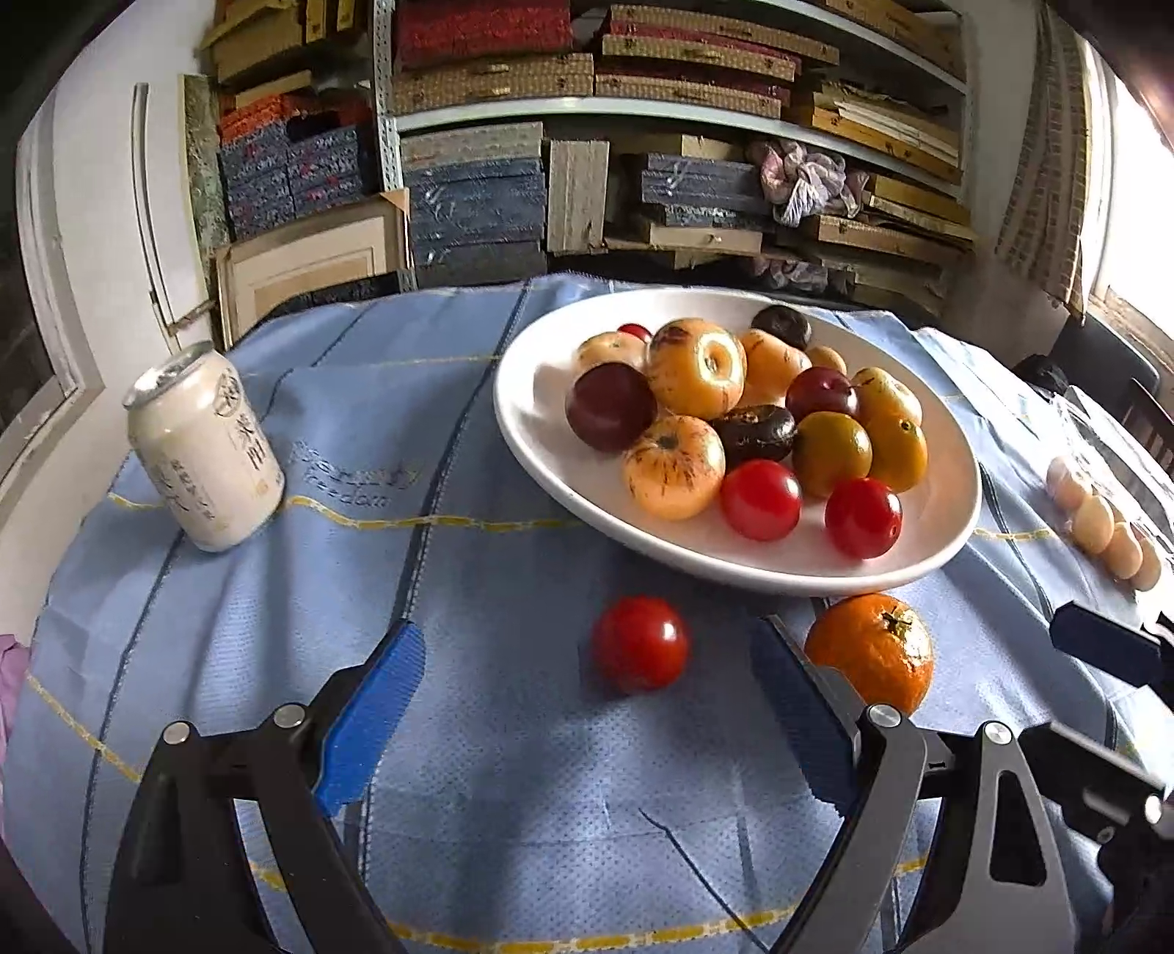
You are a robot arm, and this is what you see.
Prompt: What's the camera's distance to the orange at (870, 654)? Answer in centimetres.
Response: That's 10.3 cm.

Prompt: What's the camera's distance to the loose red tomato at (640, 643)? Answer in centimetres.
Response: That's 12.1 cm.

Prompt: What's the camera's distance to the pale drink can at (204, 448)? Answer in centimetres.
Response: That's 13.6 cm.

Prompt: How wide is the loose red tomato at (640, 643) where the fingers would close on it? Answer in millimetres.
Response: About 29 mm.

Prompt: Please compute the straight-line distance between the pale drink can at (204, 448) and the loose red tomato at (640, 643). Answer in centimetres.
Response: Around 18.5 cm, point to point.

